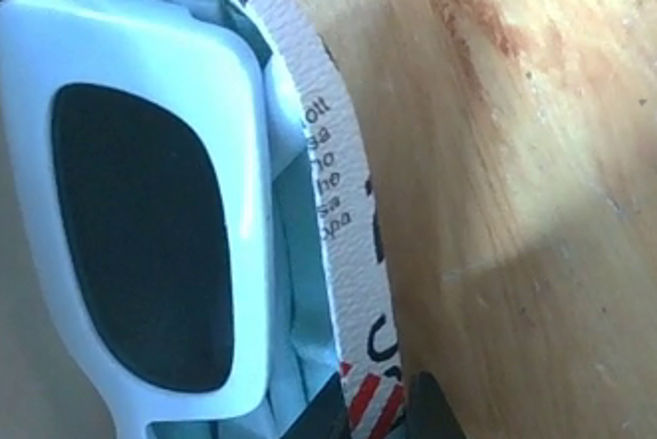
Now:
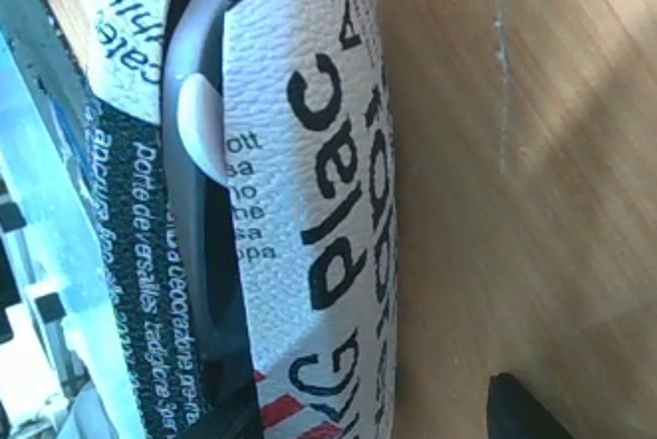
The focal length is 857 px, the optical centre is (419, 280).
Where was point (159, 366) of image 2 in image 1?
moved
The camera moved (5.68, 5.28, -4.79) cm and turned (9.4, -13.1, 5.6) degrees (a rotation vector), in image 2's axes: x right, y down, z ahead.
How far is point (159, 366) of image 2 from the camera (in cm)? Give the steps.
Match in image 1: it moved, so can't triangulate
Estimated depth ≈ 12.0 cm
